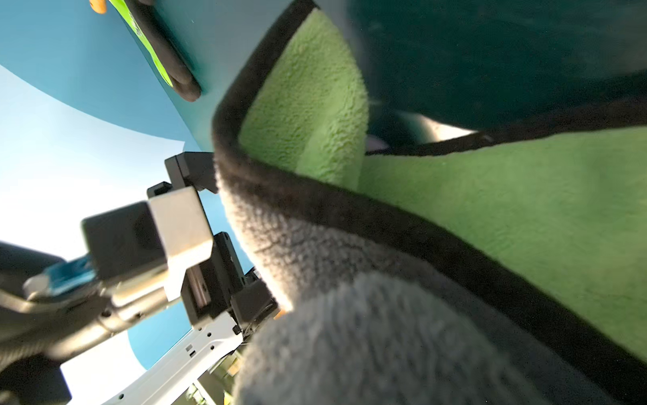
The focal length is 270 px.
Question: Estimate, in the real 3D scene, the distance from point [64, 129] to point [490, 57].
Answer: Just about 69.9 cm.

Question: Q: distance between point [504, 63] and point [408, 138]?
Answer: The distance is about 5.9 cm.

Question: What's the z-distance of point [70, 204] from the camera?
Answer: I'd estimate 56.9 cm.

